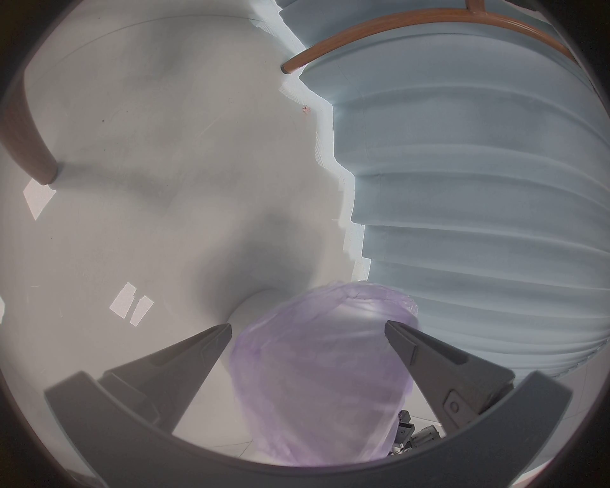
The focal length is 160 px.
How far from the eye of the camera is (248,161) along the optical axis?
22.9cm

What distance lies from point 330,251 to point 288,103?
0.38 m

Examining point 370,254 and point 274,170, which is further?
point 370,254

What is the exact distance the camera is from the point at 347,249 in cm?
56.4

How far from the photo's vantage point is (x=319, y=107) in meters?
0.34

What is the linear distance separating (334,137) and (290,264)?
0.31m

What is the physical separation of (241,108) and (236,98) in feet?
0.06

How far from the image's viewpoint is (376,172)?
1.407 ft

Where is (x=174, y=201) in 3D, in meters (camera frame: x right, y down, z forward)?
(-0.153, -0.050, 0.157)

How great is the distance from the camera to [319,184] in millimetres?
384

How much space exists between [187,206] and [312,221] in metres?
0.26

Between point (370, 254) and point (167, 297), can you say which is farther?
point (370, 254)

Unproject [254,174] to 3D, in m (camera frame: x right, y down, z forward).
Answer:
(-0.081, -0.112, 0.242)

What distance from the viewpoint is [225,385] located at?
0.726 ft

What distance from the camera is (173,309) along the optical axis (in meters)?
0.16

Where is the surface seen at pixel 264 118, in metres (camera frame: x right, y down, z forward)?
(-0.071, -0.216, 0.234)

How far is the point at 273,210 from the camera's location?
28.5 centimetres

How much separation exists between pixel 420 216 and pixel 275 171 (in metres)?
0.37

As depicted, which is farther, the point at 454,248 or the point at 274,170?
the point at 454,248

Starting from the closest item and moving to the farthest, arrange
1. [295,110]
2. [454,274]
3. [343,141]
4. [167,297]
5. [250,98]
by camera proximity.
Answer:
[167,297] → [250,98] → [295,110] → [343,141] → [454,274]

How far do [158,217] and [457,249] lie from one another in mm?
686

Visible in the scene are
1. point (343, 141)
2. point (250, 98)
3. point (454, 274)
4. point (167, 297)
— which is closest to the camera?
point (167, 297)

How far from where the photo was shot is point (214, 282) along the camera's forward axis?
213 millimetres
